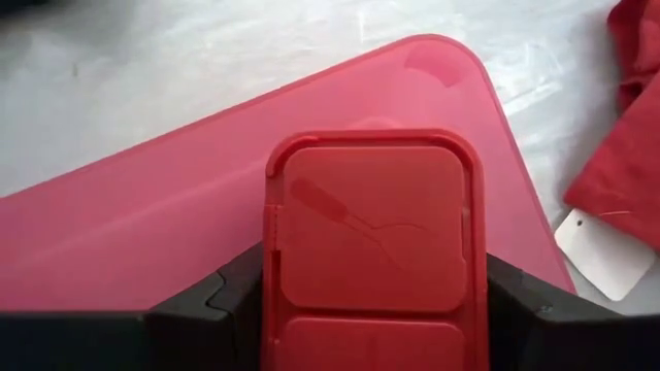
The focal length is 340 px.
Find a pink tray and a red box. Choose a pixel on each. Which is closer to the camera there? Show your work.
Pink tray: pixel (118, 232), depth ≈ 17.0 cm
Red box: pixel (374, 262), depth ≈ 6.9 cm
Depths: 6.9 < 17.0
Answer: red box
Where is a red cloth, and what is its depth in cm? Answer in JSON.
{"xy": [615, 189], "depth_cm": 16.4}
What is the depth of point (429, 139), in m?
0.075
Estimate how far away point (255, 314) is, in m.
0.069
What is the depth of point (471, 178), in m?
0.073
